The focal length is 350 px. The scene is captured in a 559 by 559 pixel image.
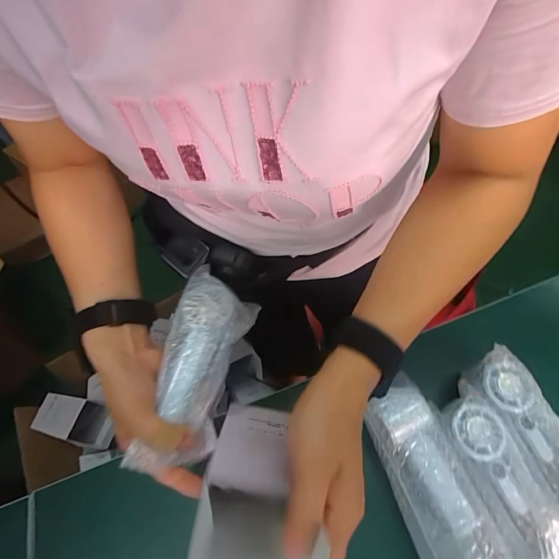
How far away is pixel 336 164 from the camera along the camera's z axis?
20.4cm

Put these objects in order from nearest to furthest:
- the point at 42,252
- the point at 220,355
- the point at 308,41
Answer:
the point at 308,41 < the point at 220,355 < the point at 42,252

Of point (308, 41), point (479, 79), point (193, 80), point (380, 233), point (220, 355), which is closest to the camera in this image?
point (308, 41)

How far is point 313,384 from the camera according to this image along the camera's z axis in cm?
26.2

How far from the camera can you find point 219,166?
21.8cm

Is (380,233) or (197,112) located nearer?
(197,112)

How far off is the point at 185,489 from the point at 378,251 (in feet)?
1.10

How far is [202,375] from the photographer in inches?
12.63

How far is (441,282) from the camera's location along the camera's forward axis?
28.0 centimetres

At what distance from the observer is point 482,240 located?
0.29m

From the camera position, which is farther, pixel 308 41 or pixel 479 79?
pixel 479 79

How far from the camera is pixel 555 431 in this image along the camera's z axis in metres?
0.38

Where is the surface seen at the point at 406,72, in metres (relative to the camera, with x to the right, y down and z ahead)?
(0.062, -0.101, 0.173)

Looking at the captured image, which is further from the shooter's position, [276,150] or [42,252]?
[42,252]

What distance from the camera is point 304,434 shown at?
231mm

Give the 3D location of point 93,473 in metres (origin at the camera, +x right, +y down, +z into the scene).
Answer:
(-0.246, 0.257, 0.468)

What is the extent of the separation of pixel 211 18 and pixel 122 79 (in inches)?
2.29

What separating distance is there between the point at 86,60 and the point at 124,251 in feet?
0.72

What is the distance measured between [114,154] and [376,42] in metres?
0.17

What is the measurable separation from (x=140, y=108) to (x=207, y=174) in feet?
0.17

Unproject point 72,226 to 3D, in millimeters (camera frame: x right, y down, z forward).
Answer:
(-205, -53, 351)

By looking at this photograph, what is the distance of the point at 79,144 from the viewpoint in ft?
1.19

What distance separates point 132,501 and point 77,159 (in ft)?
1.42
